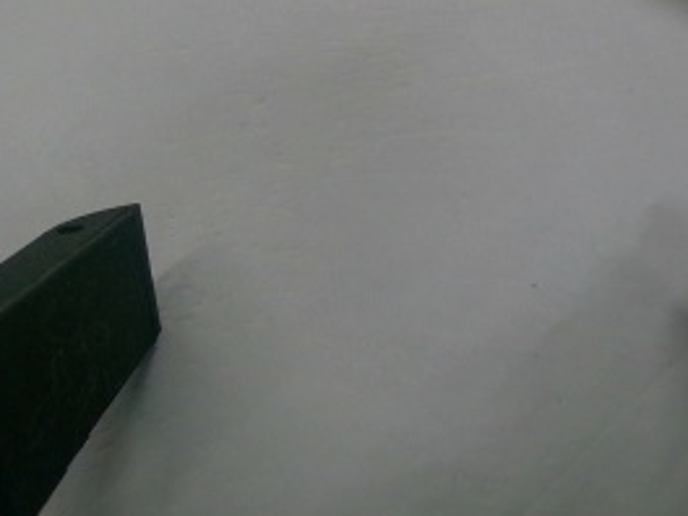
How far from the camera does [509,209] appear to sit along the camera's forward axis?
10.5cm

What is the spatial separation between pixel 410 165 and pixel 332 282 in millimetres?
28

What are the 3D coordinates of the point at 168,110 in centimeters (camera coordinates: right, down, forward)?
(-3.6, -3.0, 11.8)

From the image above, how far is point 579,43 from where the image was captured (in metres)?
0.119

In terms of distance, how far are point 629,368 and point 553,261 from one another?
0.073 feet

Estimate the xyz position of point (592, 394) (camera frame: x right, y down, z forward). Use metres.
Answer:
(0.041, 0.023, 0.091)

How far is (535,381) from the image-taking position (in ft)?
0.304

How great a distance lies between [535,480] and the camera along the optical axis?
0.087m

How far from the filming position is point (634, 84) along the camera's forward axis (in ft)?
0.375

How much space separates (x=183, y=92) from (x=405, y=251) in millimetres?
58

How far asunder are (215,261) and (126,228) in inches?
0.99

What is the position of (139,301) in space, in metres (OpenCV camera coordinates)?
(-0.029, 0.006, 0.084)

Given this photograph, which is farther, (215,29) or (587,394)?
(215,29)

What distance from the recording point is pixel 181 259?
0.105 metres

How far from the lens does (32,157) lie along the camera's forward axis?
115 millimetres

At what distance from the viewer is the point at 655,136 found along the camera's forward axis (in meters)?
0.109

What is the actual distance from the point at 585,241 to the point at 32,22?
0.414 ft

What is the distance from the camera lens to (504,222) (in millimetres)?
104

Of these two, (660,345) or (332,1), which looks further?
(332,1)
